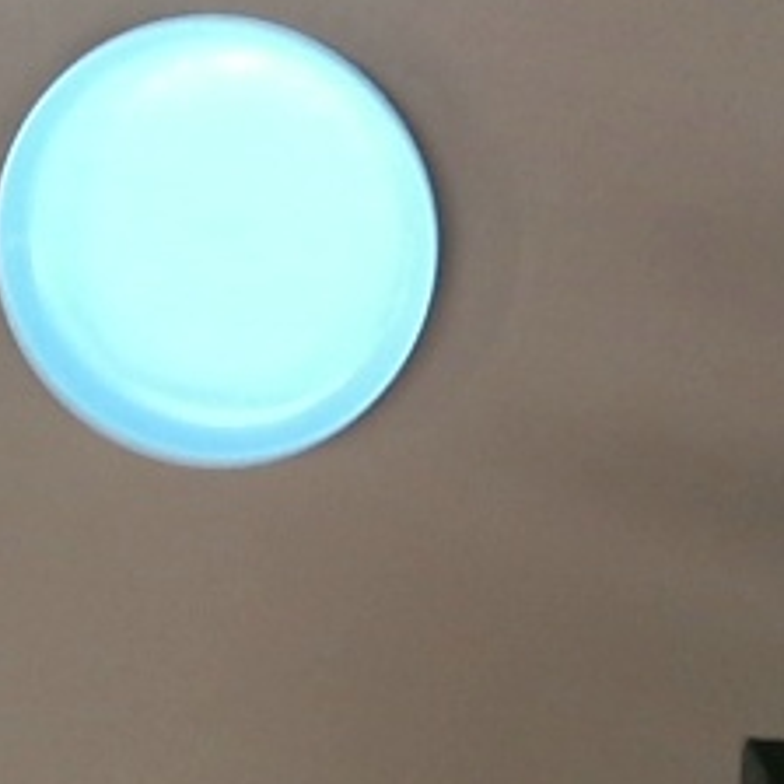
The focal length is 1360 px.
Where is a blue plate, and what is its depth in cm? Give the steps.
Pixel: (215, 215)
Opposite edges: (215, 15), (215, 463)
Size in the image = 463 − 15 = 448 px
Physical size ≈ 18.8 cm
Depth = focal length × physical size ÷ size in the image = 1360 × 18.8 ÷ 448 = 57.1 cm
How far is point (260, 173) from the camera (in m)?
0.57
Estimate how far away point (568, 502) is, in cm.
58.9
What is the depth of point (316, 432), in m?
0.57
